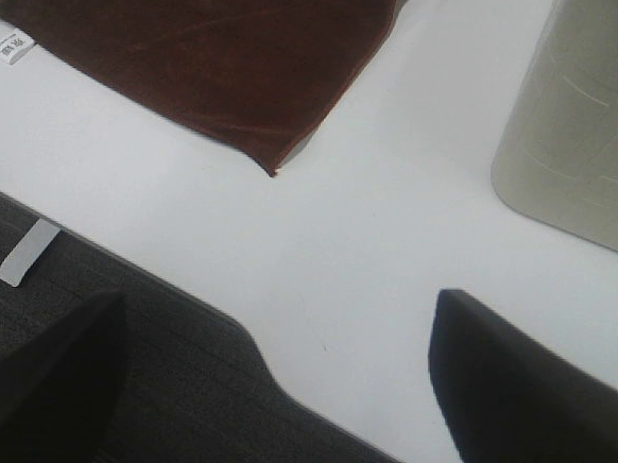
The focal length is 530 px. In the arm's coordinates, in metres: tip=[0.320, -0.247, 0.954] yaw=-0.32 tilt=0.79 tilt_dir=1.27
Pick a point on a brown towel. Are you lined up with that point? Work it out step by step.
Brown towel: at (241, 46)
Where the gripper would land if lowered vertically: (275, 394)
Error right in the image ≈ -0.030 m
Error up in the image ≈ 0.279 m
Image right, in the arm's axes = (cos(yaw), sin(yaw)) = (cos(-0.32), sin(-0.32)) = (0.949, -0.315)
Image up, in the arm's axes = (-sin(yaw), cos(yaw)) = (0.315, 0.949)
Move = error right × image right + error up × image up = -0.030 × (0.949, -0.315) + 0.279 × (0.315, 0.949) = (0.059, 0.274) m
Goal = tip + move = (0.320, -0.247) + (0.059, 0.274) = (0.379, 0.027) m
Length of the move = √(0.059² + 0.274²) = 0.280 m
Lined up (within 0.02 m)? 0.280 ≥ 0.02, so no
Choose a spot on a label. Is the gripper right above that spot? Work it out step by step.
Label: at (10, 49)
Where the gripper would land if lowered vertically: (275, 394)
Error right in the image ≈ -0.229 m
Error up in the image ≈ 0.280 m
Image right, in the arm's axes = (cos(yaw), sin(yaw)) = (cos(-0.32), sin(-0.32)) = (0.949, -0.315)
Image up, in the arm's axes = (-sin(yaw), cos(yaw)) = (0.315, 0.949)
Move = error right × image right + error up × image up = -0.229 × (0.949, -0.315) + 0.280 × (0.315, 0.949) = (-0.129, 0.338) m
Goal = tip + move = (0.320, -0.247) + (-0.129, 0.338) = (0.191, 0.091) m
Length of the move = √((-0.129)² + 0.338²) = 0.362 m
Lined up (within 0.02 m)? 0.362 ≥ 0.02, so no
